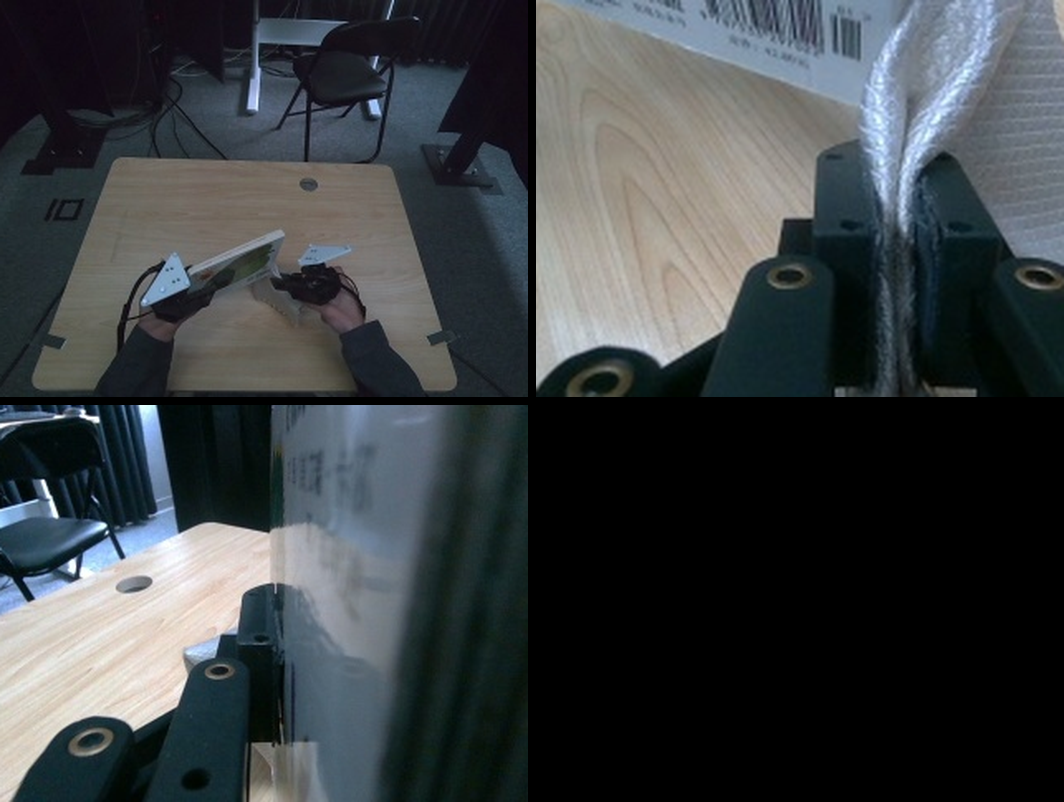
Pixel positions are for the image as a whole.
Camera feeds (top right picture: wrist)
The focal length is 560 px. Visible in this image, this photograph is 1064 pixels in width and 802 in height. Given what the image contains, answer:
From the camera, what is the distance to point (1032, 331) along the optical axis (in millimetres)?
61

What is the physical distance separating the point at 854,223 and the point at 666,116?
19.0cm

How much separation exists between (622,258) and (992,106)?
0.156m

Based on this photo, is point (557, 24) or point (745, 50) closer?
point (745, 50)

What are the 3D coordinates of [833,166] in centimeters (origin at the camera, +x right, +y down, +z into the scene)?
(0.6, -0.5, 9.4)

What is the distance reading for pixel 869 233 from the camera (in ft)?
0.251

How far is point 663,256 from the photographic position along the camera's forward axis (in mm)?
211

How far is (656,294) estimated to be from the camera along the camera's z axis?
0.203m

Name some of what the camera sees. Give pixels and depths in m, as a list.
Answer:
- padded sleeve (982, 76): 0.091 m

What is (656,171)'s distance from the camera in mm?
236

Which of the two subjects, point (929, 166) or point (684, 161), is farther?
point (684, 161)

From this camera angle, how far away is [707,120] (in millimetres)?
246

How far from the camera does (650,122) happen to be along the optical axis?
254 mm

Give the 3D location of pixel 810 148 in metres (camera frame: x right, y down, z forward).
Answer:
(0.004, -0.020, 0.222)

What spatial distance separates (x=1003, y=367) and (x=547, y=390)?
52 mm

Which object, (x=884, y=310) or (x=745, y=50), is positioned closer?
(x=884, y=310)

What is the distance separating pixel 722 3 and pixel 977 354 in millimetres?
76

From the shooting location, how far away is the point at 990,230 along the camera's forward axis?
75mm
